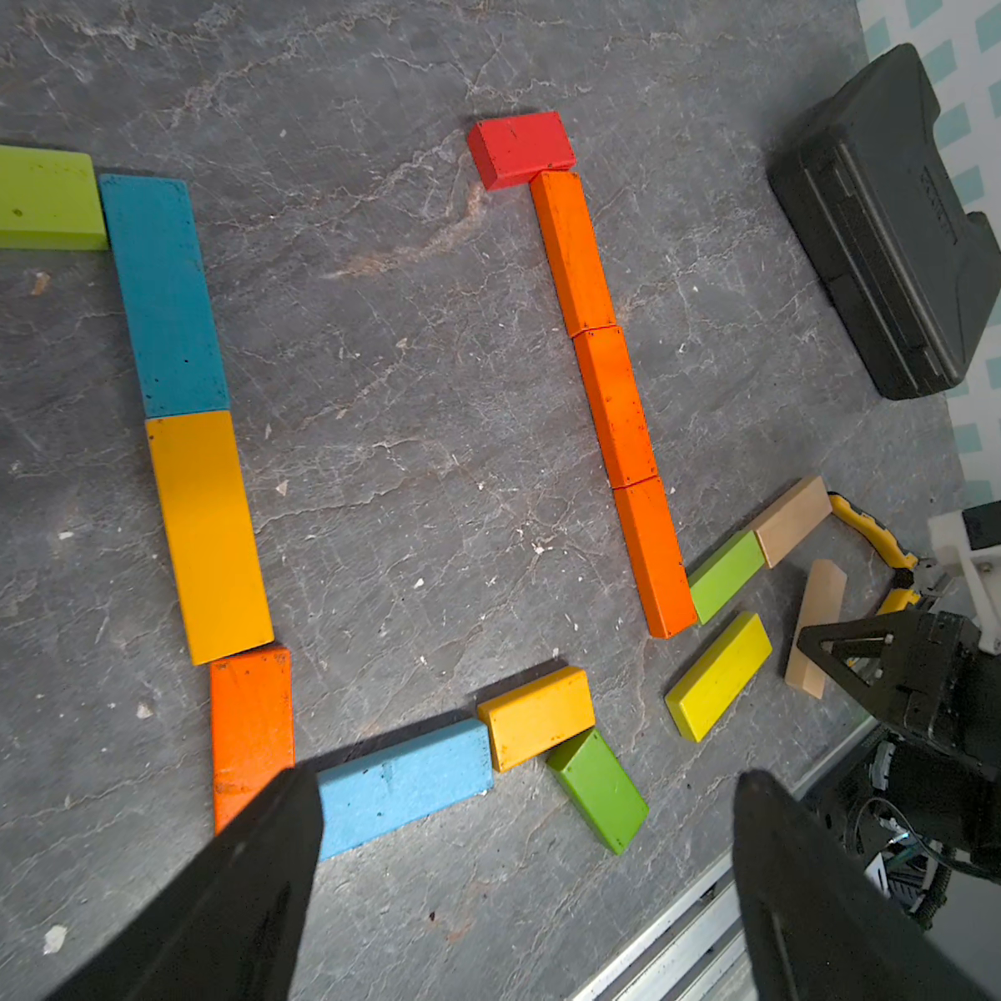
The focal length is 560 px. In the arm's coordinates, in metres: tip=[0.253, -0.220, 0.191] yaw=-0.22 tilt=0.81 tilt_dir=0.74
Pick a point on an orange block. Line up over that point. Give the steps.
Orange block: pixel (251, 679)
Going straight down, the gripper lands at: (313, 668)
Offset right in the image: about -0.025 m
Offset up in the image: about -0.001 m
Image right, in the arm's axes = (cos(yaw), sin(yaw)) = (cos(-0.22), sin(-0.22)) = (0.976, -0.218)
Image up, in the arm's axes = (-sin(yaw), cos(yaw)) = (0.218, 0.976)
Move = offset right * image right + offset up * image up = -0.025 * (0.976, -0.218) + (-0.001) * (0.218, 0.976) = (-0.025, 0.004) m
Target = tip + move = (0.253, -0.220) + (-0.025, 0.004) = (0.228, -0.216) m
Distance to move = sqrt((-0.025)^2 + 0.004^2) = 0.025 m
Lined up to begin with (within 0.02 m)? 0.025 >= 0.02, so no
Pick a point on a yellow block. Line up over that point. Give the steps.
Yellow block: pixel (190, 443)
Going straight down, the gripper lands at: (313, 668)
Offset right in the image: about -0.053 m
Offset up in the image: about 0.086 m
Image right, in the arm's axes = (cos(yaw), sin(yaw)) = (cos(-0.22), sin(-0.22)) = (0.976, -0.218)
Image up, in the arm's axes = (-sin(yaw), cos(yaw)) = (0.218, 0.976)
Move = offset right * image right + offset up * image up = -0.053 * (0.976, -0.218) + 0.086 * (0.218, 0.976) = (-0.033, 0.095) m
Target = tip + move = (0.253, -0.220) + (-0.033, 0.095) = (0.220, -0.125) m
Distance to move = sqrt((-0.033)^2 + 0.095^2) = 0.101 m
Lined up to begin with (within 0.02 m)? 0.101 >= 0.02, so no
